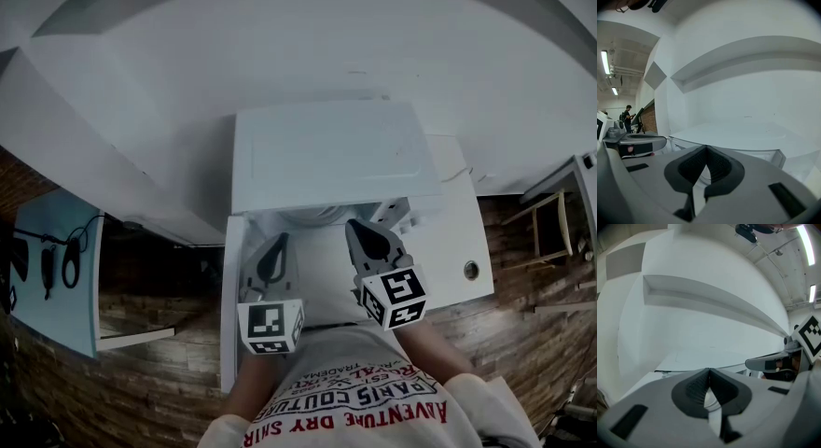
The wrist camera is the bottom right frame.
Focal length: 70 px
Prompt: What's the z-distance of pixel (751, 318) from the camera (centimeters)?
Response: 79.6

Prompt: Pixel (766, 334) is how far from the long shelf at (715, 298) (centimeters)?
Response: 108.7

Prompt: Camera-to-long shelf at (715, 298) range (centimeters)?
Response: 56.4

